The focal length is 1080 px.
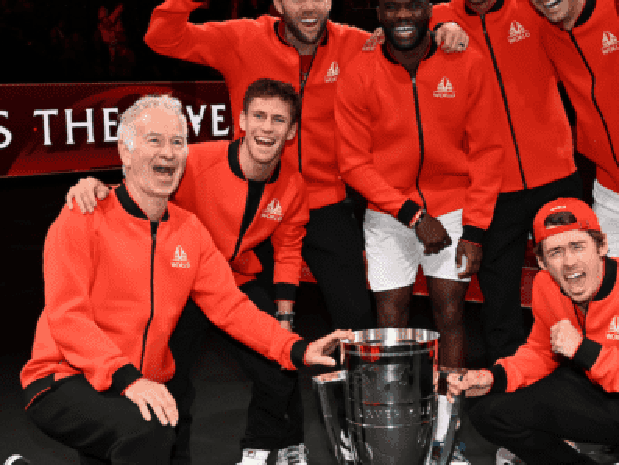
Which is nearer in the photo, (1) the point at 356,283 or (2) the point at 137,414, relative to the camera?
(2) the point at 137,414

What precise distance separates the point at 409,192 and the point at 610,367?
139 cm

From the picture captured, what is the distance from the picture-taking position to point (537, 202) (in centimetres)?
426

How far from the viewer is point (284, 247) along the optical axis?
4.25m

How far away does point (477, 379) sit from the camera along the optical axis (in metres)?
3.38

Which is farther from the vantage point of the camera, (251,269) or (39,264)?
(39,264)

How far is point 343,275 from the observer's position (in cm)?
431

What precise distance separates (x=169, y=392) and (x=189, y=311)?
1.74 ft

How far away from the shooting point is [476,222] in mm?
4210

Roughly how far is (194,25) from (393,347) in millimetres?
2032

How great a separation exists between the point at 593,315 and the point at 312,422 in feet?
5.84

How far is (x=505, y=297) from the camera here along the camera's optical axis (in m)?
4.27

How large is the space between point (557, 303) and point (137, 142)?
4.75 feet

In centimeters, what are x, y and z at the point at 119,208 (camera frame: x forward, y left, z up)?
(333, 57, 7)

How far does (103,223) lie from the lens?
3.29 meters

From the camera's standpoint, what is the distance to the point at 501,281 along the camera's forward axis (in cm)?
428

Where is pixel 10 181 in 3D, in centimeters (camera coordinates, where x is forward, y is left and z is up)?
(1496, 399, 69)

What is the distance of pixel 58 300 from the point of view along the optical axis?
10.5 feet

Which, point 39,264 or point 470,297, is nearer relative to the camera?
point 470,297

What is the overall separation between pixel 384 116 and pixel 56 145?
11.8 metres

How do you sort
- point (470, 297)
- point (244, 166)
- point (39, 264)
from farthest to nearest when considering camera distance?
point (39, 264) → point (470, 297) → point (244, 166)

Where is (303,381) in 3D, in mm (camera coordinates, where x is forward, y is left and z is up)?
(5474, 26, -746)

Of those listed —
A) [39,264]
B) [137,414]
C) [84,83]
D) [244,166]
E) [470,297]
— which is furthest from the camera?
[84,83]
